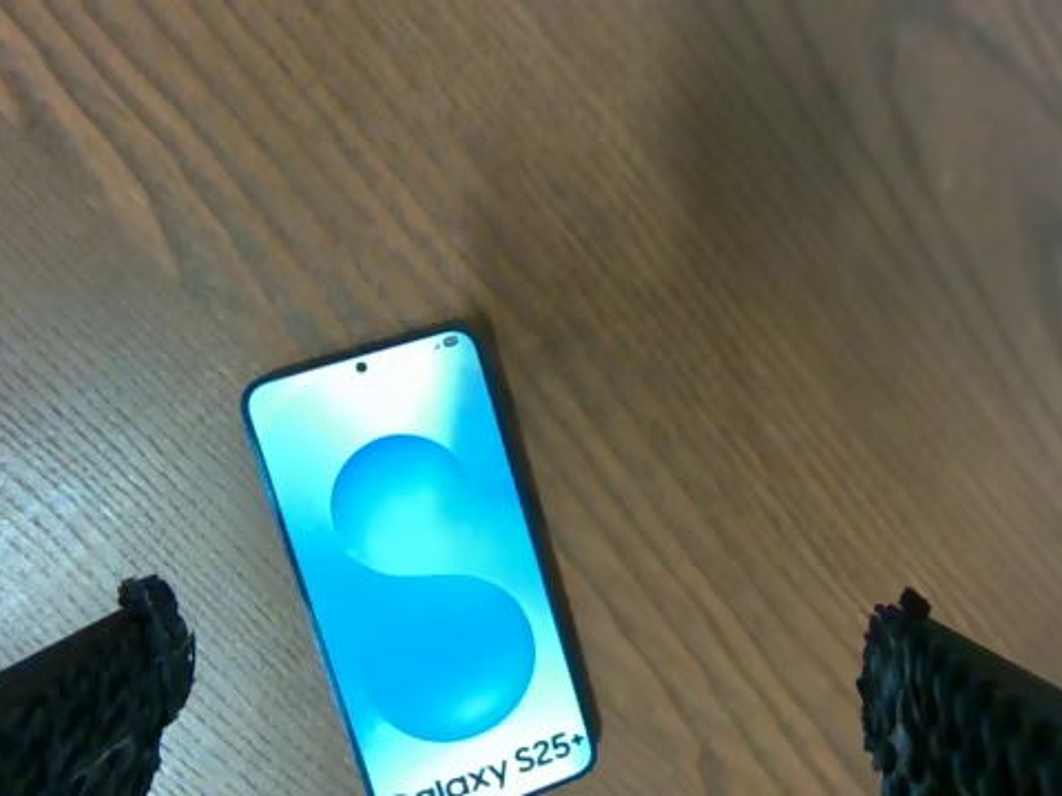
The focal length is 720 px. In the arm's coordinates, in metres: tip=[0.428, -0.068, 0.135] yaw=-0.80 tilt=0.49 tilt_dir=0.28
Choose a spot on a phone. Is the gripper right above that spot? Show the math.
Phone: pixel (394, 474)
Spot straight below the gripper: (416, 493)
Offset right in the image ≈ -0.007 m
Offset up in the image ≈ 0.007 m
Image right, in the arm's axes = (cos(yaw), sin(yaw)) = (cos(-0.80), sin(-0.80)) = (0.697, -0.717)
Image up, in the arm's axes = (-sin(yaw), cos(yaw)) = (0.717, 0.697)
Move = offset right × image right + offset up × image up = -0.007 × (0.697, -0.717) + 0.007 × (0.717, 0.697) = (0.000, 0.010) m
Goal = tip + move = (0.428, -0.068) + (0.000, 0.010) = (0.428, -0.058) m
Length of the move = √(0.000² + 0.010²) = 0.010 m
Lined up (within 0.02 m)? 0.010 < 0.02, so yes
